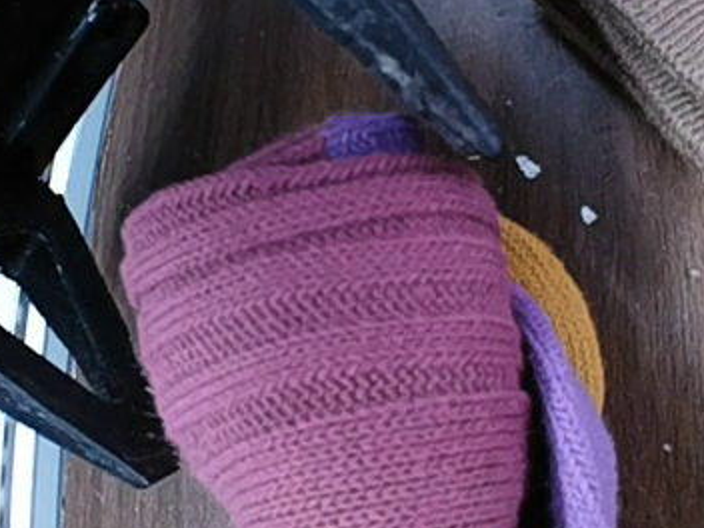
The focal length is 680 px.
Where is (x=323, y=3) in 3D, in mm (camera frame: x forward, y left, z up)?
(72, 3, 29)

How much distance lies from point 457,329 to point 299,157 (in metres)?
0.032

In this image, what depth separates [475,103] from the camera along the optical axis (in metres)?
0.079

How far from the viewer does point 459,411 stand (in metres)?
0.066

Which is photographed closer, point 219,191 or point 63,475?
point 219,191

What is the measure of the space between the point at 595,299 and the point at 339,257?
0.050 meters

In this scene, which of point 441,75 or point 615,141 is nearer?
point 441,75

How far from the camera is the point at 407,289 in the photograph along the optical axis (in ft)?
0.232

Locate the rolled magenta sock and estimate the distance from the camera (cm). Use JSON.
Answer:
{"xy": [339, 389], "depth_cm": 6.6}

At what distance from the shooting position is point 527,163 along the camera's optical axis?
4.50 inches

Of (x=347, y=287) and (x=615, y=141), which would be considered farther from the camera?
(x=615, y=141)

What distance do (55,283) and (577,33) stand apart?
110 millimetres

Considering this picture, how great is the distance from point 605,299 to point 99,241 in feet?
0.425

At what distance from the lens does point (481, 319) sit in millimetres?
71

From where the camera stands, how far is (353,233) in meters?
0.075

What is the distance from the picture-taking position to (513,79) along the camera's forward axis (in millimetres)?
119

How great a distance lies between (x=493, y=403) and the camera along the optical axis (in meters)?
0.068

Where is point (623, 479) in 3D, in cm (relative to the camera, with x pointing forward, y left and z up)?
(9.5, -4.1, -3.4)
